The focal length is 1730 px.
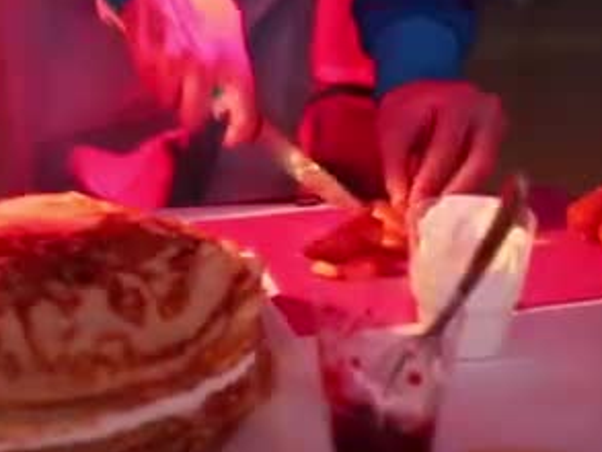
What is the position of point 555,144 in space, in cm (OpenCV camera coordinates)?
(49, -16, 334)

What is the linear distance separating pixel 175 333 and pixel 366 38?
0.60 metres

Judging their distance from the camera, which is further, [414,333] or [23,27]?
[23,27]

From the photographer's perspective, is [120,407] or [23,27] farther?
[23,27]

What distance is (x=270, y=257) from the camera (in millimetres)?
1225

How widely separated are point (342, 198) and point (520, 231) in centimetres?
20

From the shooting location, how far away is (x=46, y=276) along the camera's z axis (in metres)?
0.92

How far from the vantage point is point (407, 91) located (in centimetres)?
136

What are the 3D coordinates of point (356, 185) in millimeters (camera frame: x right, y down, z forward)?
(45, -33, 1409)

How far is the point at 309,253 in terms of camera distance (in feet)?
4.01

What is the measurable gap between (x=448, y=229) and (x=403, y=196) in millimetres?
159

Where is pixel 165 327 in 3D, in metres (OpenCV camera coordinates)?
(-0.07, 0.05, 0.91)

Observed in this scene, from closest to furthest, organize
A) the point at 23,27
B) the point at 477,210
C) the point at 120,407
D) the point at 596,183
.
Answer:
the point at 120,407 < the point at 477,210 < the point at 23,27 < the point at 596,183

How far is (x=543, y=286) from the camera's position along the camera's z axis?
119cm

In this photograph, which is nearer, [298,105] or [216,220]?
[216,220]

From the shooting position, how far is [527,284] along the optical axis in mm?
1195

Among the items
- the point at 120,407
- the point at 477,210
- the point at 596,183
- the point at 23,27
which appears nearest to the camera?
the point at 120,407

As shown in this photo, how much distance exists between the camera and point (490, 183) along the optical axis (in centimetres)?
142

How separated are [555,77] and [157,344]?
290 cm

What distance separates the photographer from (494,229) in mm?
1011

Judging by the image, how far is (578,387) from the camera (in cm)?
106

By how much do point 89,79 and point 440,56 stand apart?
32 cm

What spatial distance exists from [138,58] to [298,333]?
31 centimetres
